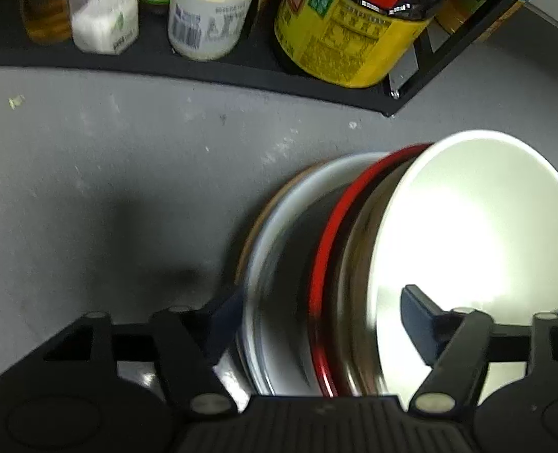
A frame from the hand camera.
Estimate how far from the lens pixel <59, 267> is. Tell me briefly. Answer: 207 millimeters.
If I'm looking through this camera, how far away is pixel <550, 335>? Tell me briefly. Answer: Roughly 78 millimeters from the viewpoint.
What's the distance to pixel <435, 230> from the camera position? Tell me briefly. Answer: Maybe 191 millimeters.
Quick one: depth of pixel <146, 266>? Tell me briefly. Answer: 223 millimeters.
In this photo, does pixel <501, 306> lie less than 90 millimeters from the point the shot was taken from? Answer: No.
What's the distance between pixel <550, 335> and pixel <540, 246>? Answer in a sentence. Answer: It comes to 123 millimeters.
